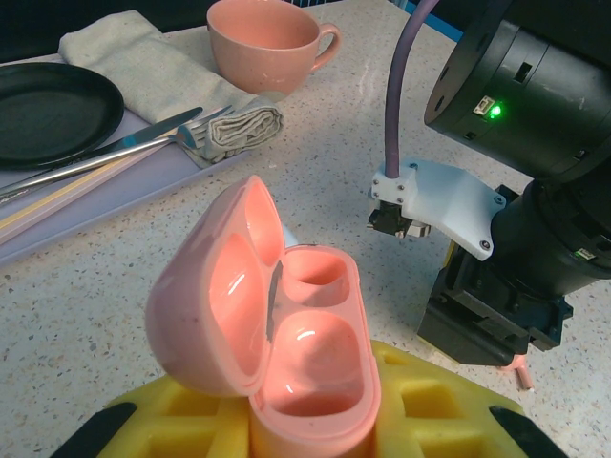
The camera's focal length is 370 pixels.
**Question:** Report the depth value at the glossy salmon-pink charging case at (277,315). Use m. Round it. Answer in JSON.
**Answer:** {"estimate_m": 0.07}

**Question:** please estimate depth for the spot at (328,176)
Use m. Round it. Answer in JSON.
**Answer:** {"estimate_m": 0.37}

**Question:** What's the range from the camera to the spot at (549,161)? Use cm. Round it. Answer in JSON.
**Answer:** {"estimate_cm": 14}

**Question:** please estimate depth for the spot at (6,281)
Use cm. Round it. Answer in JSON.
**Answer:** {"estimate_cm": 25}

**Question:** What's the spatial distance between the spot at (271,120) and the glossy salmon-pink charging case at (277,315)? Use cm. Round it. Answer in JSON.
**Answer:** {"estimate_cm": 30}

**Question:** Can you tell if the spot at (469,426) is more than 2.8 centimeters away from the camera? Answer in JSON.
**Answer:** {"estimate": true}

